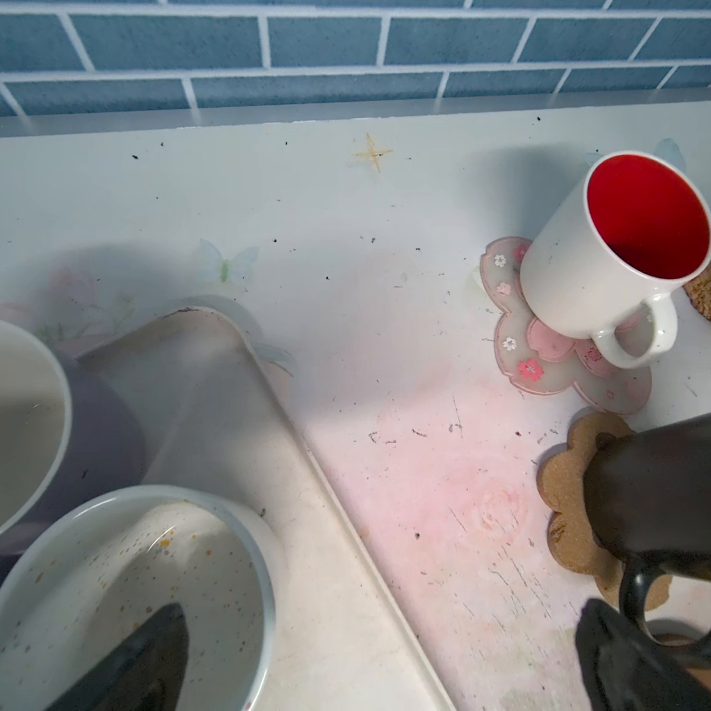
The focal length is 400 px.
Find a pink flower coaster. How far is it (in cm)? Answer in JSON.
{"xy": [547, 361], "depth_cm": 28.8}
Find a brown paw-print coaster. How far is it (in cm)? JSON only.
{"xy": [575, 549], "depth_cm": 25.2}
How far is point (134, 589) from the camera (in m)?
0.210
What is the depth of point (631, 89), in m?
0.426
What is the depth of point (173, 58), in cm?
28.5
